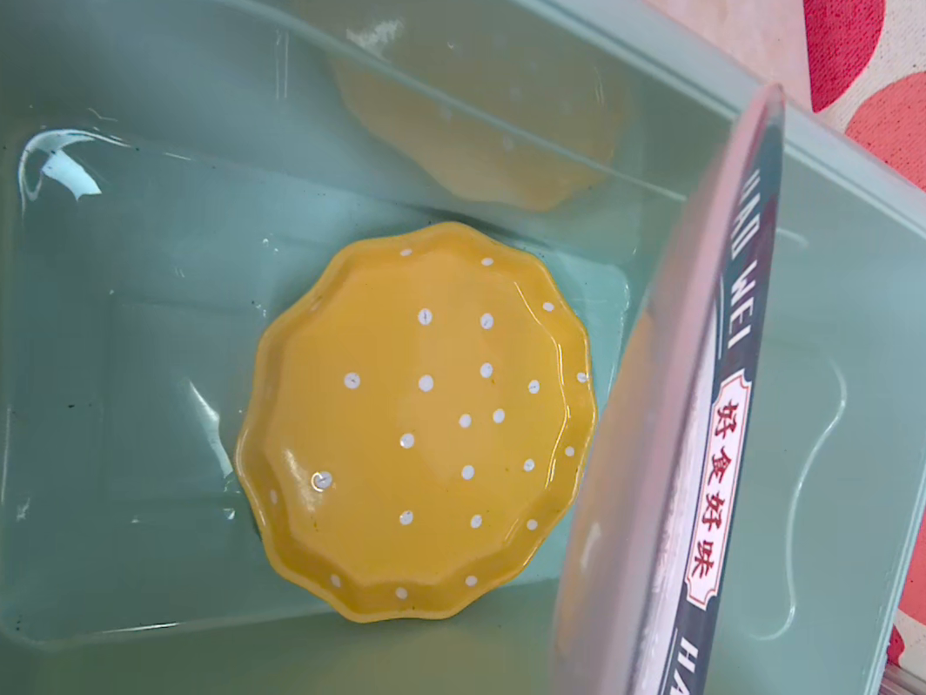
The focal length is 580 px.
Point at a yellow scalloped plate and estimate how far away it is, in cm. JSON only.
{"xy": [416, 430], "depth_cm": 30.2}
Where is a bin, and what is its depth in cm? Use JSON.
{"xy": [80, 111], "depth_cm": 20.7}
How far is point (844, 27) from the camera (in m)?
0.432
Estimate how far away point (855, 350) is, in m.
0.278
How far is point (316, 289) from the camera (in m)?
0.255
